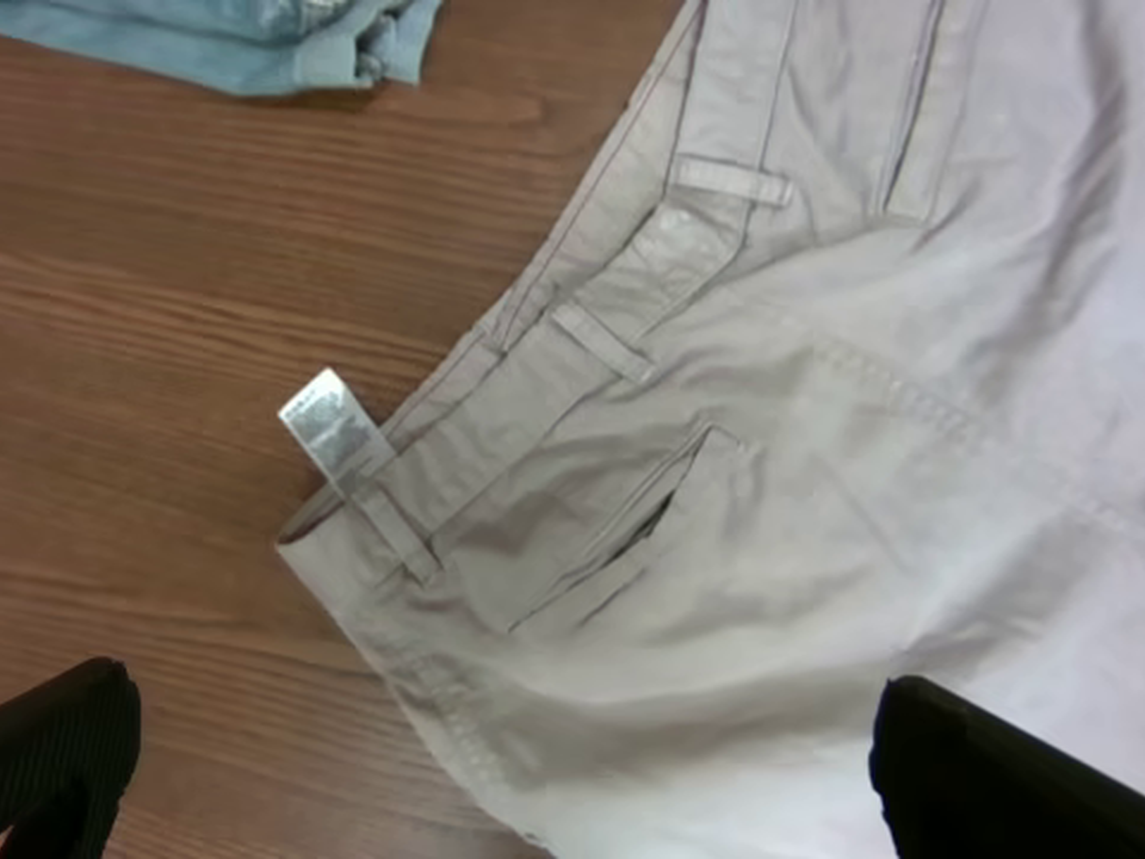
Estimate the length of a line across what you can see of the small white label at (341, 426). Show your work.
Physical span ≈ 3.6 cm
Endpoints: (307, 454), (362, 411)
Span in the image = √((362 − 307)² + (454 − 411)²) = 70 px
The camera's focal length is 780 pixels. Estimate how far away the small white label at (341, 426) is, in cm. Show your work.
Distance from the camera = focal length × physical span / span in the image = 780 × 3.6 / 70 = 40.1 cm
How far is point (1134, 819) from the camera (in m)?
0.06
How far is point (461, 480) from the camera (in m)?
0.38
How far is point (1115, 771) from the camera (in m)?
0.35
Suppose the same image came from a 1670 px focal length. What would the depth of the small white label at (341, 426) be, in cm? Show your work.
Distance from the camera = focal length × physical span / span in the image = 1670 × 3.6 / 70 = 85.9 cm
